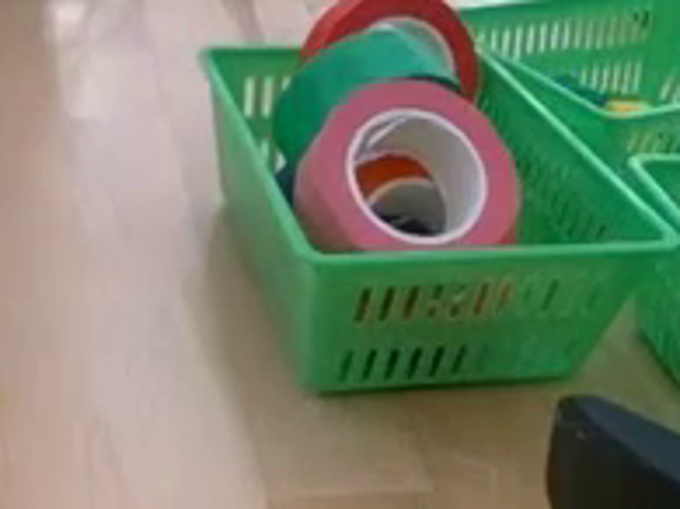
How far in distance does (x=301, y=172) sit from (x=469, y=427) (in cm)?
9.1

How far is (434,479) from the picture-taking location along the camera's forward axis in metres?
0.321

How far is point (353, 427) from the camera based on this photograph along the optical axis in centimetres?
33.5

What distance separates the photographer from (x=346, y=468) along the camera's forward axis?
1.047 ft

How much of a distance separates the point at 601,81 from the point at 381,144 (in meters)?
0.233

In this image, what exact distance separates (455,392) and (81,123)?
0.215m

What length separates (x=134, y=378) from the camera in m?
0.338

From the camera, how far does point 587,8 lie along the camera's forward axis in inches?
20.83

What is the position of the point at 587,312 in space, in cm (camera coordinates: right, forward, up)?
(7.1, 34.8, -1.7)

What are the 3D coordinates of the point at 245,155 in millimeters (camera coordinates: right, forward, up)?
(-31, 363, 32)

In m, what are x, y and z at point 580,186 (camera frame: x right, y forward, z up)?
(0.076, 0.378, 0.022)

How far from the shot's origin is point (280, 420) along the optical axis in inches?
13.09

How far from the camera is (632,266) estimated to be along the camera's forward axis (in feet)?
1.115

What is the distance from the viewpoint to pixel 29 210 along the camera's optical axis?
41.4 centimetres

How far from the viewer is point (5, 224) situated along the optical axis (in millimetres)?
402

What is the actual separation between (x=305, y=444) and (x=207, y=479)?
33mm
